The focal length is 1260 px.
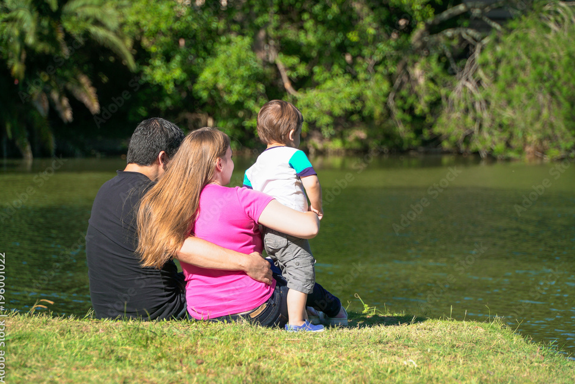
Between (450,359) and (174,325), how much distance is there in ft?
5.31

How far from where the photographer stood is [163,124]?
7487mm

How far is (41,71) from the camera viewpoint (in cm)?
4070

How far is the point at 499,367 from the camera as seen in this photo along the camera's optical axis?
6717mm

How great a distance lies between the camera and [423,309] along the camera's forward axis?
11244 mm

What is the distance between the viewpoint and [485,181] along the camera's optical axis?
98.7ft

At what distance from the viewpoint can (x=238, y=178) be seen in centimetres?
2844

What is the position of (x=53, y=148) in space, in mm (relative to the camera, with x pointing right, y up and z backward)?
(-7375, 1363, -39545)

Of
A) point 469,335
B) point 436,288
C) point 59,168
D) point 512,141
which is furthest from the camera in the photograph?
point 512,141

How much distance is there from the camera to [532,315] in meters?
11.0

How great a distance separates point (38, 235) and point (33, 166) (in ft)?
62.0

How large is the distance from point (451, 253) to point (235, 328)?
338 inches

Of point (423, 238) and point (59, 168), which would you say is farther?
point (59, 168)

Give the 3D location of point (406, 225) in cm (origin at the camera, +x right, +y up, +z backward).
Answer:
(181, -51, -1907)

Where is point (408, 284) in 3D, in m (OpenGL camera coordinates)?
(1.24, -0.95, -12.90)

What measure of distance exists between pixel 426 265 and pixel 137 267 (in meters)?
7.56

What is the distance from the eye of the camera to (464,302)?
11.8 meters

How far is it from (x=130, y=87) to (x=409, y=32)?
12.5 meters

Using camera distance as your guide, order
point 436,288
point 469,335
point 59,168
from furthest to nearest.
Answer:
point 59,168 > point 436,288 > point 469,335

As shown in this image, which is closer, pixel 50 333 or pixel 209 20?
pixel 50 333

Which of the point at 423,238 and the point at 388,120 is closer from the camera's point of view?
the point at 423,238

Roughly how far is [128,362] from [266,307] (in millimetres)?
1628

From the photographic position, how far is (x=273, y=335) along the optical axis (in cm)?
723
